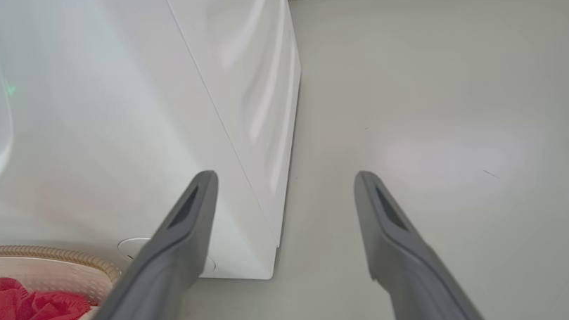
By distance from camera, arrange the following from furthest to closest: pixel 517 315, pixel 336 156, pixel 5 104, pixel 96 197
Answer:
pixel 336 156, pixel 517 315, pixel 96 197, pixel 5 104

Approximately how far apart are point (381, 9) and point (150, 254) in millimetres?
929

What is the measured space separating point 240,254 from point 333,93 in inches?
16.48

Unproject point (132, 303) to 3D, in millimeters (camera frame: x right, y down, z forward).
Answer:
(-29, 27, 65)

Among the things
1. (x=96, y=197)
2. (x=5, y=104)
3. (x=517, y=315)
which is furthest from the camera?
(x=517, y=315)

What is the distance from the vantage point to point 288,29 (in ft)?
2.017

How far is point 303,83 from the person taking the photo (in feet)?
2.383

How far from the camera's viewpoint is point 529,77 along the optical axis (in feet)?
2.002

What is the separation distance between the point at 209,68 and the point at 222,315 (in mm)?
321

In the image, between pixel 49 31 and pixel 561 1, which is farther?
pixel 561 1

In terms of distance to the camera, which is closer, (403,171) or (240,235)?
(240,235)

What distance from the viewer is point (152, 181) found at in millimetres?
281

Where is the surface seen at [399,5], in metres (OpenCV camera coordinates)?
(0.287, -0.389, 0.866)

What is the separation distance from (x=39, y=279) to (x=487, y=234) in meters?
0.557

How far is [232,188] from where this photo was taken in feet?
1.010

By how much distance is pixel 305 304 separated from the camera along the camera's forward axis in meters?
0.431

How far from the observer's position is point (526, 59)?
25.32 inches

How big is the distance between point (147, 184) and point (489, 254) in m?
0.403

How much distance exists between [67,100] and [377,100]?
540 mm

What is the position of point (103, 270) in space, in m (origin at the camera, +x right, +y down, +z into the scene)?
(-0.187, 0.113, 0.349)

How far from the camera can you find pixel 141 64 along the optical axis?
0.193 m

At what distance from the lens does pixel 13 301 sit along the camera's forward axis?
355 millimetres

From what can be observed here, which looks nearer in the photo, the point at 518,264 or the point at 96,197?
the point at 96,197
